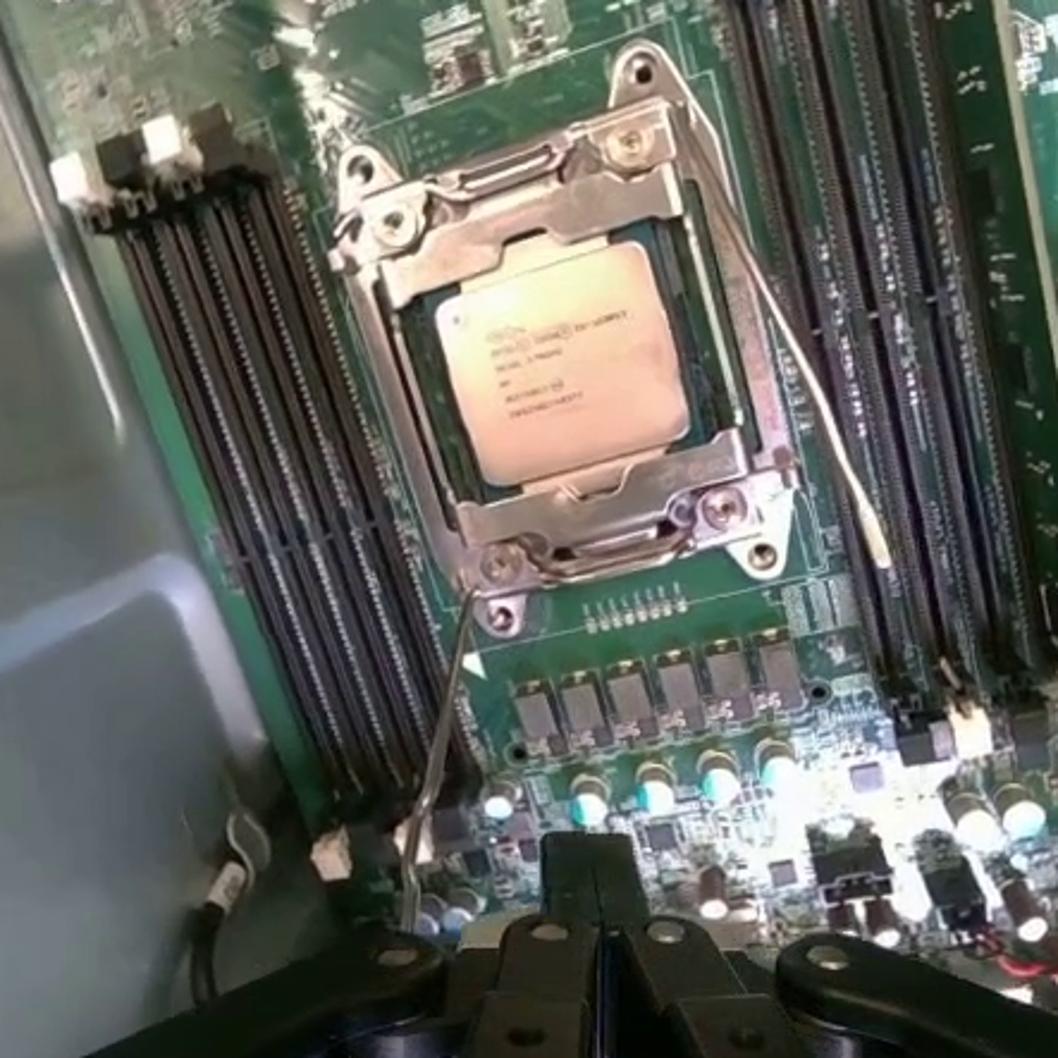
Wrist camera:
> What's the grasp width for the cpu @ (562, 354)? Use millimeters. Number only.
43
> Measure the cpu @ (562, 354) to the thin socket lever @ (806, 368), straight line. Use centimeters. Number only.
4.6
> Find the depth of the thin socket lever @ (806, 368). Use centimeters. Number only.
17.7
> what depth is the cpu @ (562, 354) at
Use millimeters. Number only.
181
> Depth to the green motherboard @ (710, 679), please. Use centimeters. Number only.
20.0
